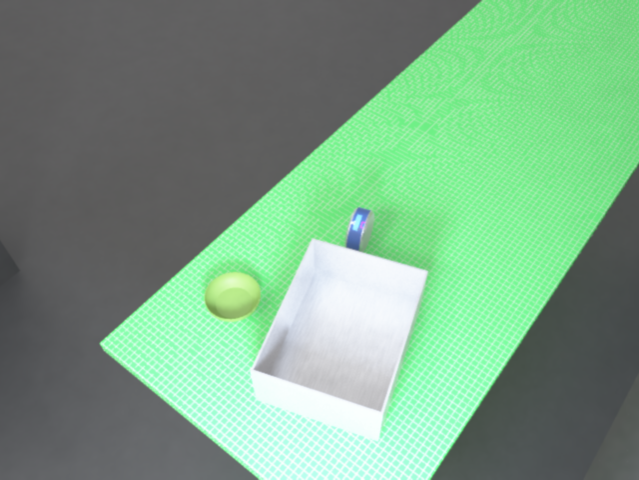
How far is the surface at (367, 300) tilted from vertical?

90°.

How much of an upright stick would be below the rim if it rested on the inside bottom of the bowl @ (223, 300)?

1.0 in.

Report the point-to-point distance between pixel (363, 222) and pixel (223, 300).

11.6 in.

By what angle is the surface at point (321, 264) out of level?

90°.

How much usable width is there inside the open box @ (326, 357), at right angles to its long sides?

8.1 in.

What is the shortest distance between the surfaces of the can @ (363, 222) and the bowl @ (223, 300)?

7.1 in.

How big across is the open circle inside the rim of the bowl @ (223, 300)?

3.9 in.

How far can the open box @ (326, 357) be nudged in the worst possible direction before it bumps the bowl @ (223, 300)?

2.5 in.

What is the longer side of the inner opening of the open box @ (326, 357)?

10.4 in.

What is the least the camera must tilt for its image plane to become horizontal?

38°.

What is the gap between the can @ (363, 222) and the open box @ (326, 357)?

2.0 in.

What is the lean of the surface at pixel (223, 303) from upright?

90°.

